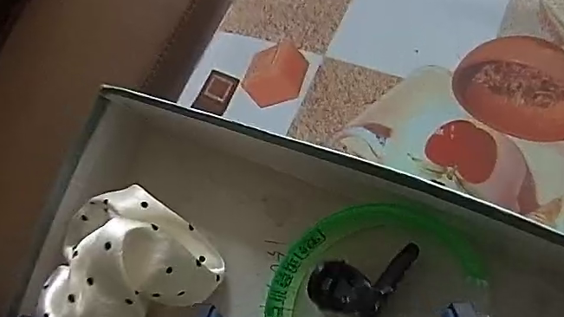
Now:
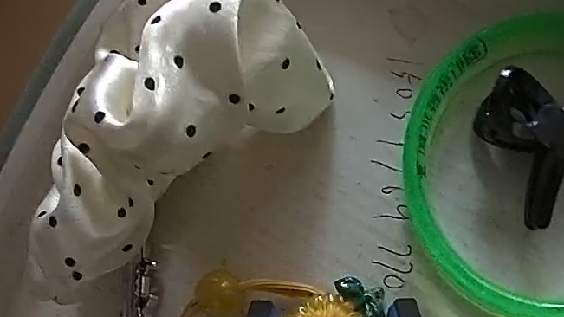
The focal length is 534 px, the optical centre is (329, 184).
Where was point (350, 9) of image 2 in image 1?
[236, 199]
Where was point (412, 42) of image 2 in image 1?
[279, 226]
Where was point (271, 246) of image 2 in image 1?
out of view
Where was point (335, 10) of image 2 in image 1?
[226, 201]
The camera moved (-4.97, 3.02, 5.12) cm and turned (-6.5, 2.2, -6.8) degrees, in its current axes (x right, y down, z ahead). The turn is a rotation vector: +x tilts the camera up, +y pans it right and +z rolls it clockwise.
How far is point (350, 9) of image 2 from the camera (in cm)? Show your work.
In image 1: (236, 199)
Lens distortion: too large to triangulate
Depth ~ 15.4 cm
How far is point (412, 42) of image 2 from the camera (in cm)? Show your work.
In image 1: (279, 226)
Lens distortion: small
Corrected for the turn = (279, 226) rotated by (6.5, -2.2, 6.8) degrees = (257, 158)
Shift in x = 257 - 412 = -155 px
Pixels from centre = 257 - 329 = -72 px
Depth = (focal length * move right - pixels from centre * move ahead) / shift = (534 * (-4.97) - (-72) * 5.12) / (-155) = (-2653.98 - (-368.64)) / (-155) = -2285.34 / (-155) = 14.7 cm
